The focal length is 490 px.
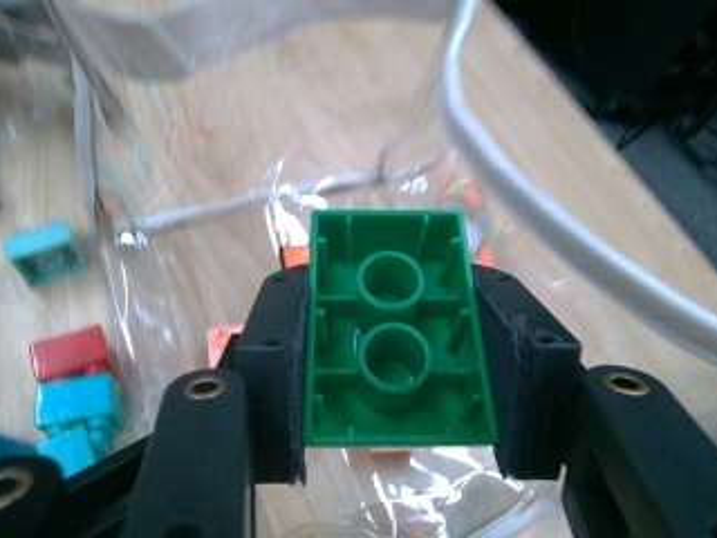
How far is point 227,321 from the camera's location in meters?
0.282

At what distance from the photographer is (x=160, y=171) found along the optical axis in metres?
0.329

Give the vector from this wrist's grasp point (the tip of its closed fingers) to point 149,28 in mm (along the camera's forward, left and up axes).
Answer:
(38, 72, 82)

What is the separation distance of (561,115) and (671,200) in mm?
1223

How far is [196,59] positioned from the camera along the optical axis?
0.577 feet

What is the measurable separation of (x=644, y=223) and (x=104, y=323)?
40.5 centimetres

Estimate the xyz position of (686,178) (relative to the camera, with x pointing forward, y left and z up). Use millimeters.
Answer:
(1503, -1002, 277)

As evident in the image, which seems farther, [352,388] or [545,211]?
[545,211]

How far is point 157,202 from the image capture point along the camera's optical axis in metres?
0.315

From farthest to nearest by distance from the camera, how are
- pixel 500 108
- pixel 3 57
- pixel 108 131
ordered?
pixel 500 108
pixel 108 131
pixel 3 57

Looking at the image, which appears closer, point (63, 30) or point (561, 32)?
point (63, 30)

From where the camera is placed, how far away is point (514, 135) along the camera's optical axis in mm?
424

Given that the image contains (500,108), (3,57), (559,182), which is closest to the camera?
(3,57)

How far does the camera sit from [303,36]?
43.8cm

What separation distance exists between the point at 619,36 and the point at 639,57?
82mm

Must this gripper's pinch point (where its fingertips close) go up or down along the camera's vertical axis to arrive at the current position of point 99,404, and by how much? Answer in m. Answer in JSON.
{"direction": "down", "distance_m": 0.054}

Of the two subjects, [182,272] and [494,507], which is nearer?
[494,507]

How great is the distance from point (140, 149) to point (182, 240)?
0.085 m

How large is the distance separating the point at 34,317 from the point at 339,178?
210 millimetres

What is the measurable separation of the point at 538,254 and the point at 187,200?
25.2cm

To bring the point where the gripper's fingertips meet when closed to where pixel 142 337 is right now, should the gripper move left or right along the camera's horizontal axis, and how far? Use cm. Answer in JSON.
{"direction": "left", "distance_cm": 12.6}

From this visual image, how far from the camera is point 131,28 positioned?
14.7 centimetres

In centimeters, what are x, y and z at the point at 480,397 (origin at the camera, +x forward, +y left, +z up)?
(8.3, -2.1, -2.2)

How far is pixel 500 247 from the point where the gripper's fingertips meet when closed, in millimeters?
264

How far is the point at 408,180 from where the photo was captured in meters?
0.369

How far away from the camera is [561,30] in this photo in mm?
1550

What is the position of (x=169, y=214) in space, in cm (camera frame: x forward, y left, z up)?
(30.7, 12.0, 3.5)
